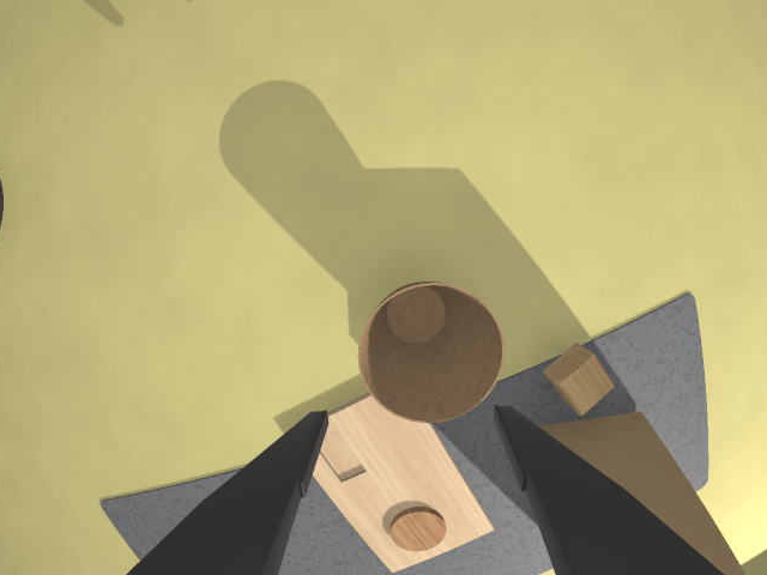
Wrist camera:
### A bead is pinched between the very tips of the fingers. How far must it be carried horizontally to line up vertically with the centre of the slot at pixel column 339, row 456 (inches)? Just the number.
4.6

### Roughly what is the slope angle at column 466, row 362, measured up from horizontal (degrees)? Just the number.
82

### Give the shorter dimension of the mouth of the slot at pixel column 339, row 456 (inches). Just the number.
0.9

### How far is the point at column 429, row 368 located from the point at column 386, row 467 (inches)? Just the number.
3.9

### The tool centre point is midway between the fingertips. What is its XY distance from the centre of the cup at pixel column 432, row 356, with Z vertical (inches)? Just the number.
0.6

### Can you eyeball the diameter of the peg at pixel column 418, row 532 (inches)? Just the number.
1.8

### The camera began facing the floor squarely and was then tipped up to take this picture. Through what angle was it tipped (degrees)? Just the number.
8

